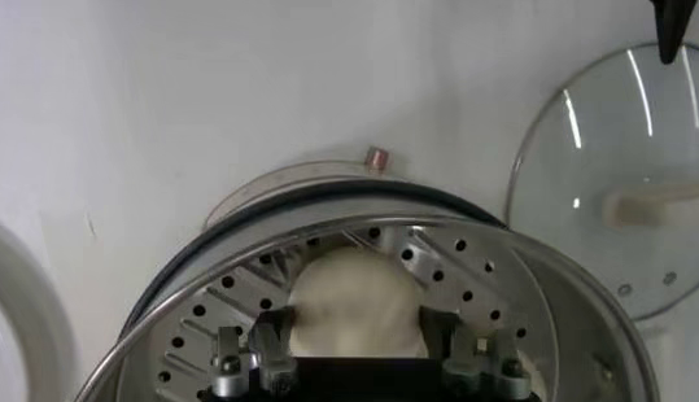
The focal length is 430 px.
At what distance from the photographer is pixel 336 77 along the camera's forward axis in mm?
360

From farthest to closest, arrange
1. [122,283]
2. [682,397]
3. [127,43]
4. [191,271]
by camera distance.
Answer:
[682,397], [122,283], [127,43], [191,271]

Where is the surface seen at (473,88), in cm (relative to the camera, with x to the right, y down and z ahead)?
(11.0, -9.9, 38.4)

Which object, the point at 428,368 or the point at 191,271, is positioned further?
the point at 191,271

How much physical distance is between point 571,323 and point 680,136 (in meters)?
0.295

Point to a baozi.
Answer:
[355,301]

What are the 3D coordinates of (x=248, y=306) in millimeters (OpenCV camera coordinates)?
(-58, 61, 239)

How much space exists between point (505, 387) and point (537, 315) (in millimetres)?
147

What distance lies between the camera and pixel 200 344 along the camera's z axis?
23.8 centimetres

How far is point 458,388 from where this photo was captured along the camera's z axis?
0.144m

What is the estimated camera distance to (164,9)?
32.5 centimetres

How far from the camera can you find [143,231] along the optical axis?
35.5 cm

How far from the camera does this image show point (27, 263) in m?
0.343

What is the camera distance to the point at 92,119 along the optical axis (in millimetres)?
330

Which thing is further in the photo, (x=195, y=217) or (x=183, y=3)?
(x=195, y=217)

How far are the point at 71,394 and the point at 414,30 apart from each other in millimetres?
446

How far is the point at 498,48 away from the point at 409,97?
0.091 m

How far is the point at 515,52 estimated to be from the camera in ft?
1.263
